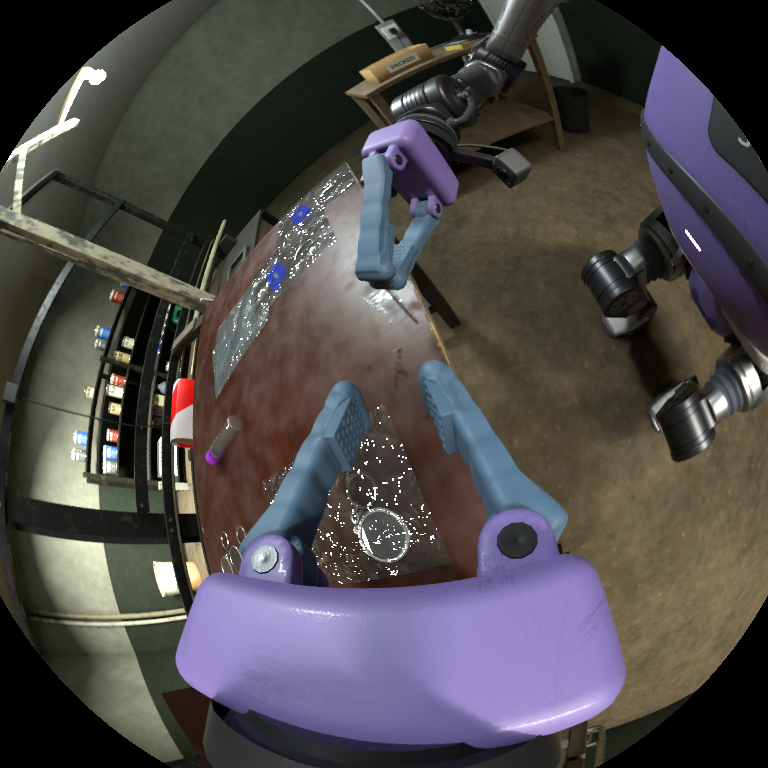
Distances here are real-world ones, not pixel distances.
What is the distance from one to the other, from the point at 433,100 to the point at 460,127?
37 millimetres

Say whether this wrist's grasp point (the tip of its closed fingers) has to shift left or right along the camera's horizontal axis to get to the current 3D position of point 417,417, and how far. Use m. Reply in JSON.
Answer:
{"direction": "right", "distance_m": 0.021}

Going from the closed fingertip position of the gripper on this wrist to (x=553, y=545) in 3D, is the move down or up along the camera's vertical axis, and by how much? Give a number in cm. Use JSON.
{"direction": "down", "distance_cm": 2.8}

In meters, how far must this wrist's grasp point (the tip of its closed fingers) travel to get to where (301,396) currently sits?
0.171

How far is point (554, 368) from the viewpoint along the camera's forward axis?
73.1cm

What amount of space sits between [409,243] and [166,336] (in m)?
4.567

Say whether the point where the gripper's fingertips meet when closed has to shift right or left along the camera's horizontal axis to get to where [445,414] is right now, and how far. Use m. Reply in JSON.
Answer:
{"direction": "right", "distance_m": 0.018}

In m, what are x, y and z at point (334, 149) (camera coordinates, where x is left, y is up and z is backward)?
(0.571, 2.704, -2.164)

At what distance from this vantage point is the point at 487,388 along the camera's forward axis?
0.847m

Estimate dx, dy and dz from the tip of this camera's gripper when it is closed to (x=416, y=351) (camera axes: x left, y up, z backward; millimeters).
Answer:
(-22, 33, -77)

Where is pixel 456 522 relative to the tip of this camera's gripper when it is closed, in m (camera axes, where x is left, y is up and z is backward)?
(-0.046, -0.091, -0.028)

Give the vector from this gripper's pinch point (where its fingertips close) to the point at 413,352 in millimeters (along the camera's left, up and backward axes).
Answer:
(-19, 32, -78)

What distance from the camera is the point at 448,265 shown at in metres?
1.032

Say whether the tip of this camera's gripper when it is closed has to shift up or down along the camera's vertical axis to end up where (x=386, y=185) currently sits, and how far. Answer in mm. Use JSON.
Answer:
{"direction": "up", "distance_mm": 140}

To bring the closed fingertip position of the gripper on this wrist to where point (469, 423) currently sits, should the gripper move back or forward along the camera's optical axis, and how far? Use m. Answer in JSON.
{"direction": "back", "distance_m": 0.048}

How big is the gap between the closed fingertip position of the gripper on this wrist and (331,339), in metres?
0.157

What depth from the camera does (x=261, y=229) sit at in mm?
2491

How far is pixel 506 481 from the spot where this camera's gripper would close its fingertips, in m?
0.081

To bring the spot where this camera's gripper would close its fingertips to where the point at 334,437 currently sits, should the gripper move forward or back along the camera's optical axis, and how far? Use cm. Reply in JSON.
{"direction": "back", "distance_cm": 3.4}

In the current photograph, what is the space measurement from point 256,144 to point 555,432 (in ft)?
12.206
